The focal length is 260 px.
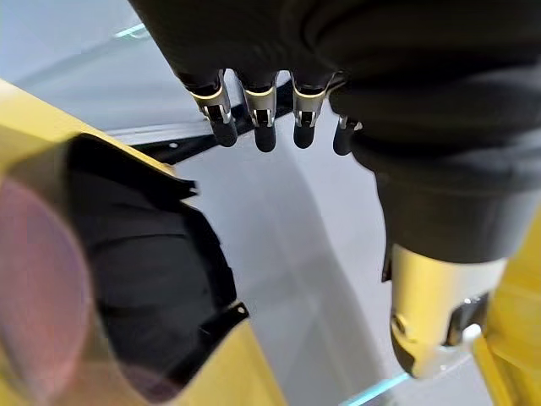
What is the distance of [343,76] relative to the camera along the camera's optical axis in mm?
64

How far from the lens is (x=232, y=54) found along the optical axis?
0.078m

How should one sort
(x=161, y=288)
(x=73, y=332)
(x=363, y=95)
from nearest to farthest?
(x=363, y=95), (x=73, y=332), (x=161, y=288)

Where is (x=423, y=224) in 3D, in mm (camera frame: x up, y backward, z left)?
(-2, -66, -37)

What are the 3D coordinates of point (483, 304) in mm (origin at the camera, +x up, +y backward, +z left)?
(-25, -76, -59)

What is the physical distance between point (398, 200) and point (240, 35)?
0.196ft

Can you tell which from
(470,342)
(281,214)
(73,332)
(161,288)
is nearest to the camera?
(470,342)

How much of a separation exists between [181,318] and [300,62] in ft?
0.739

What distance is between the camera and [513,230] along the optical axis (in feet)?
0.200

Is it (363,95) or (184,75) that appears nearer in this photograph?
(363,95)

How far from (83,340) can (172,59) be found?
0.157 m

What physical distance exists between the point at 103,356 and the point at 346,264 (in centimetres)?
63.8

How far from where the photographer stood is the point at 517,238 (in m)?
0.063

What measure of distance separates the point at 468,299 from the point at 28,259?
205 millimetres

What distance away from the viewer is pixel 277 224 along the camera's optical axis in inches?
27.49

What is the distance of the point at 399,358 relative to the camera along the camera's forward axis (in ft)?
0.315

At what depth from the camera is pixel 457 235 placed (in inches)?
2.51

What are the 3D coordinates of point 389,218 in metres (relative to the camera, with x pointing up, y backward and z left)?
(0.000, -0.074, -0.032)

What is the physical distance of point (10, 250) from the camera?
0.466ft

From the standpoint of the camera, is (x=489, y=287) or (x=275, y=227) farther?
(x=275, y=227)

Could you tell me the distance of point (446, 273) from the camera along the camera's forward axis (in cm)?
7.0

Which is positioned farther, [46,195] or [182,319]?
[182,319]
